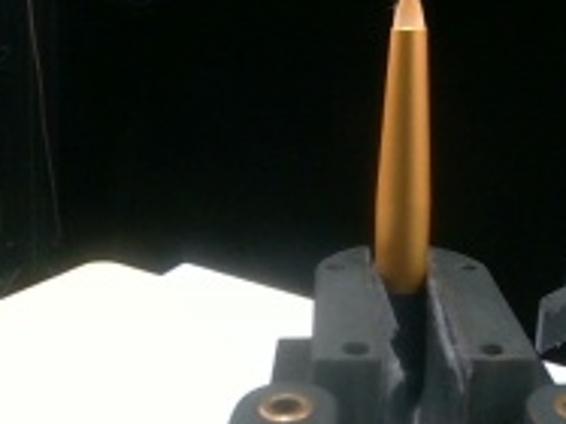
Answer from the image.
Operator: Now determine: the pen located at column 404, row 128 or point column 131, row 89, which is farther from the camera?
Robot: I think point column 131, row 89.
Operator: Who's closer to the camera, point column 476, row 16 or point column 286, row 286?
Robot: Looks like point column 476, row 16.
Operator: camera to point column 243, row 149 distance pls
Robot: Approximately 4.6 ft.
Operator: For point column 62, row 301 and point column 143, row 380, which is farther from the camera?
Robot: It would be point column 62, row 301.
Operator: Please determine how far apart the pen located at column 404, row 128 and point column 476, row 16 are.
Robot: It comes to 3.7 ft.
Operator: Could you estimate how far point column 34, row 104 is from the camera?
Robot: It's 4.5 ft away.
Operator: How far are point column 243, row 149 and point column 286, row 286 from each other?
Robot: They're about 1.0 ft apart.
